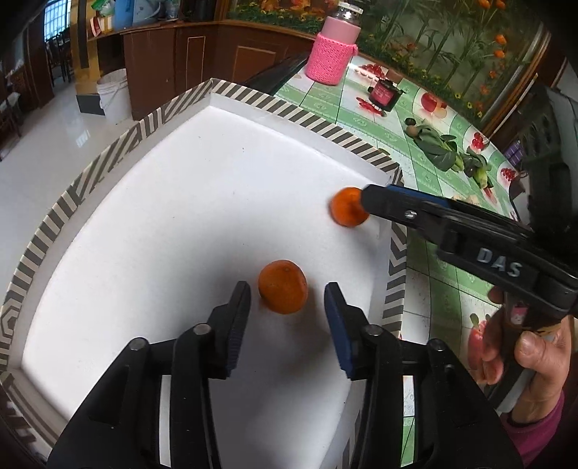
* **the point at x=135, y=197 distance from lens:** 14 cm
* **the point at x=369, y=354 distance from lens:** 7 cm
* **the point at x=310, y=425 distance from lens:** 10 cm
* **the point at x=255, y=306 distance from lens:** 13 cm
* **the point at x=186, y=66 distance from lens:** 92 cm
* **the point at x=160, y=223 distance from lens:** 14 cm
